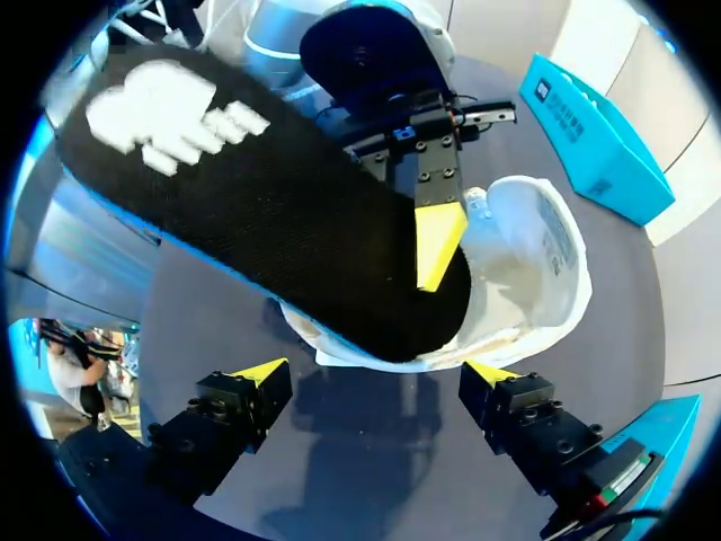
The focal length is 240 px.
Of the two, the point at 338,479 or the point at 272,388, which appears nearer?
the point at 272,388

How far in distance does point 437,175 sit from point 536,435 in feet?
0.354

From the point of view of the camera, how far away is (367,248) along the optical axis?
0.084 meters

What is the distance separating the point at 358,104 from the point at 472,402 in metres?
0.172

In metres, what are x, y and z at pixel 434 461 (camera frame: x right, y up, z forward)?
(0.055, -0.175, 0.171)

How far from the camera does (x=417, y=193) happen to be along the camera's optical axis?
101 mm

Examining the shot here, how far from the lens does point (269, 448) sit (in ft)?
0.560

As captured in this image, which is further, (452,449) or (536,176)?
(536,176)

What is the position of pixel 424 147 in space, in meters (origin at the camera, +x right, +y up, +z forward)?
(0.024, 0.066, 0.106)

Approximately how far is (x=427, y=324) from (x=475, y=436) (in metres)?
0.165

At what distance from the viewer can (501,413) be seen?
0.062 m

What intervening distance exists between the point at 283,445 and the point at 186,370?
13.8 cm

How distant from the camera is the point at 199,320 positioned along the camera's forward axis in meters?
0.208

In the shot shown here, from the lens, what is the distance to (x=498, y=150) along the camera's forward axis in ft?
0.972

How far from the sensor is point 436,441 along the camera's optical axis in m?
0.178

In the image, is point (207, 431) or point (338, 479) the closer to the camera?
point (207, 431)

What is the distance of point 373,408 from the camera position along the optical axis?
7.45 inches
